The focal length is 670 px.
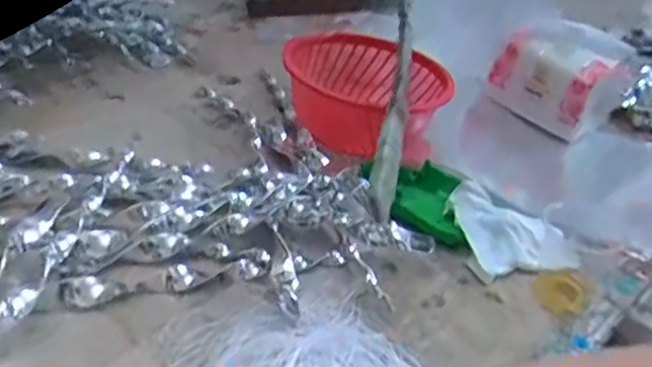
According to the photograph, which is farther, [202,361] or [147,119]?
[147,119]

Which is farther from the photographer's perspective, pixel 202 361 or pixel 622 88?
pixel 622 88

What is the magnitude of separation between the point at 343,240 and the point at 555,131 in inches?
13.28

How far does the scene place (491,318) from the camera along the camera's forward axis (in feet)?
1.814

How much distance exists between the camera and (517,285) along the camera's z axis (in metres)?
0.580

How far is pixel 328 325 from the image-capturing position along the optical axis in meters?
0.521

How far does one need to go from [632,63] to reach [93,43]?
2.314ft

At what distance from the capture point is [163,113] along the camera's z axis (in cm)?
75.7

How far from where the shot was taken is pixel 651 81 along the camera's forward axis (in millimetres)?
863

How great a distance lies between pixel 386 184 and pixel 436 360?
14.3cm

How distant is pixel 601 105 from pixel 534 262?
30.7cm

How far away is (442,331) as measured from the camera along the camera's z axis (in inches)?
20.98

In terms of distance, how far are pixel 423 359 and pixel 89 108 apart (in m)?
0.466

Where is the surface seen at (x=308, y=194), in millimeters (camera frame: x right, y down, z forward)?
(-17, 10, 633)

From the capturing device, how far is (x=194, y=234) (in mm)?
568

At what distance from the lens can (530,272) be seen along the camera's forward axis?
0.607 metres

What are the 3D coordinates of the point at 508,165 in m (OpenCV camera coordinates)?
(0.235, -0.023, 0.865)

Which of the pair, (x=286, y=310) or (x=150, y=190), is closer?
(x=286, y=310)

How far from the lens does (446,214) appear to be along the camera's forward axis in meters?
0.639

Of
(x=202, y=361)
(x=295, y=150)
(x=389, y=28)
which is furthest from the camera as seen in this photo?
(x=389, y=28)

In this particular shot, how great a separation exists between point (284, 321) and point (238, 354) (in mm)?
48

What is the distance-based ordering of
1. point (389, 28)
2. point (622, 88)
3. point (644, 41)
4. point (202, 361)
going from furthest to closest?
1. point (644, 41)
2. point (622, 88)
3. point (389, 28)
4. point (202, 361)

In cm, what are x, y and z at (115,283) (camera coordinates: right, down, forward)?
(-16.3, 7.7, 52.2)
